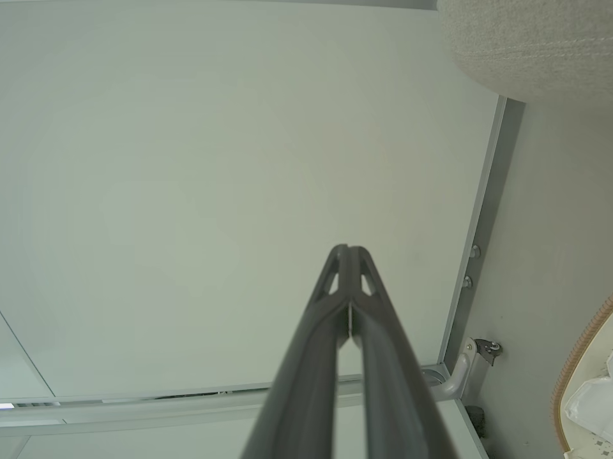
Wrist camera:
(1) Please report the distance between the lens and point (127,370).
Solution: around 92.4cm
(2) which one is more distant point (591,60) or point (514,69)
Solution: point (514,69)
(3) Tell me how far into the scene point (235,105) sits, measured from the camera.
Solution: around 60.6cm
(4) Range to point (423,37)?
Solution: around 54.4cm
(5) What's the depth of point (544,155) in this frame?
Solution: around 56.7cm
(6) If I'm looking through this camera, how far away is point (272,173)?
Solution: around 66.6cm
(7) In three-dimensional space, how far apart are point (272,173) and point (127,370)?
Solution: around 72.4cm
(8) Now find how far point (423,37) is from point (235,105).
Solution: around 36.8cm
